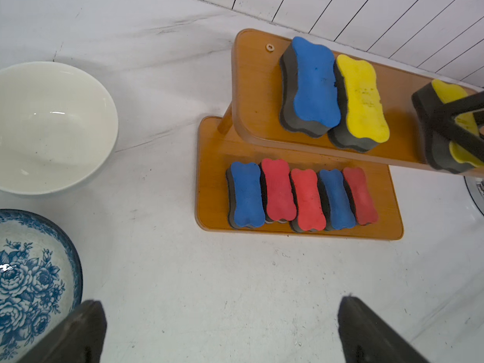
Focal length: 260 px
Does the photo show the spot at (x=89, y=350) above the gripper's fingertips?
no
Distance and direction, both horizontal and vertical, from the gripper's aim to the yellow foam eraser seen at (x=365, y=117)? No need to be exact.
0.11 m to the right, 0.03 m up
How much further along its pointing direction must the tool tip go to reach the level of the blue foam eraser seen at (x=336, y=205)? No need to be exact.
0.19 m
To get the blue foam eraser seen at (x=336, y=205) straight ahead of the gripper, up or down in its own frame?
down
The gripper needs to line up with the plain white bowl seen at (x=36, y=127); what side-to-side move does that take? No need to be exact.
0.18 m to the left
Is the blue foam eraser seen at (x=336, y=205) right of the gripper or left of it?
right
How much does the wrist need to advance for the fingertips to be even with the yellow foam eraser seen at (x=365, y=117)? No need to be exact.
0.12 m
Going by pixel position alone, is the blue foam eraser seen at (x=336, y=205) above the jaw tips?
yes
